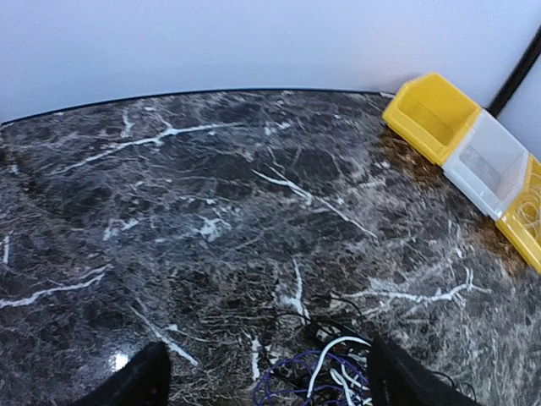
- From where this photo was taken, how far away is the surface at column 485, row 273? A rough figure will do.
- 0.31 m
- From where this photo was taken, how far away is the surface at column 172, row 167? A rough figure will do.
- 0.35 m
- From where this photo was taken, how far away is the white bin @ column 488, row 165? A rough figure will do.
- 0.43 m
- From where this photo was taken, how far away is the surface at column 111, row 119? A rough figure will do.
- 0.38 m
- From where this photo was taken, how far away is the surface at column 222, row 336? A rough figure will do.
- 0.25 m
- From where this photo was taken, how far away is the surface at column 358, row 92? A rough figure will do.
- 0.50 m
